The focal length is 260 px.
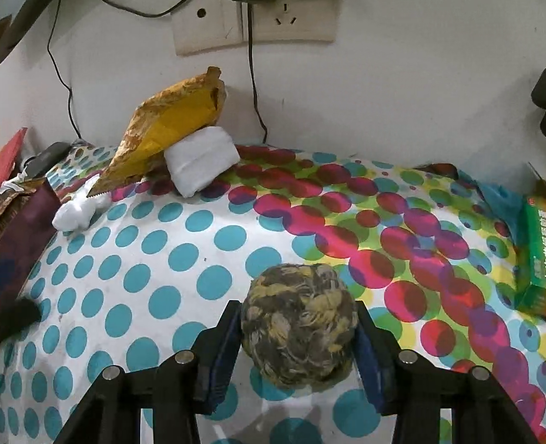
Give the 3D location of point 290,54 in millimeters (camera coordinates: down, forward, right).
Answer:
(-157, 205, 13)

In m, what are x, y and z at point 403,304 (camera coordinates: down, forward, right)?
(0.047, 0.131, 0.076)

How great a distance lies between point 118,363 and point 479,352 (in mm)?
216

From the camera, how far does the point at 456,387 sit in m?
0.053

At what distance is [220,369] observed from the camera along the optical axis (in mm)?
76

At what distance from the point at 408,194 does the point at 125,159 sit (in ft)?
0.762

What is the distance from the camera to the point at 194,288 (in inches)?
6.14

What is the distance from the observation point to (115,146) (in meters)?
0.361

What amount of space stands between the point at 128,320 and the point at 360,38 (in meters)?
0.280

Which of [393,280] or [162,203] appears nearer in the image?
[393,280]

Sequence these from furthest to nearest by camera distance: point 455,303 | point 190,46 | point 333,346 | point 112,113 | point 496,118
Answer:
point 112,113 > point 190,46 > point 496,118 > point 455,303 > point 333,346

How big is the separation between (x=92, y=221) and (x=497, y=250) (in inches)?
14.84

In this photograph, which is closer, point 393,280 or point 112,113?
point 393,280

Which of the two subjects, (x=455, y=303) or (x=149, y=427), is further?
(x=455, y=303)

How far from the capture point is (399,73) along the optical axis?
181mm

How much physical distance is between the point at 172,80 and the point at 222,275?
0.245m

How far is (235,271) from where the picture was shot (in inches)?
6.39

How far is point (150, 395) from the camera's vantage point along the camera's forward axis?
60 mm

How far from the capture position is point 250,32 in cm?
19.4

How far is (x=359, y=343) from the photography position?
0.087 m

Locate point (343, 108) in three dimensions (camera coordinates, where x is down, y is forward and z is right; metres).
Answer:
(-0.111, 0.225, 0.066)

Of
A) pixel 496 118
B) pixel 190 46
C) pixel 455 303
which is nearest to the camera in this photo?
pixel 455 303

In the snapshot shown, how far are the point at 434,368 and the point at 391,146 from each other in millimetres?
222
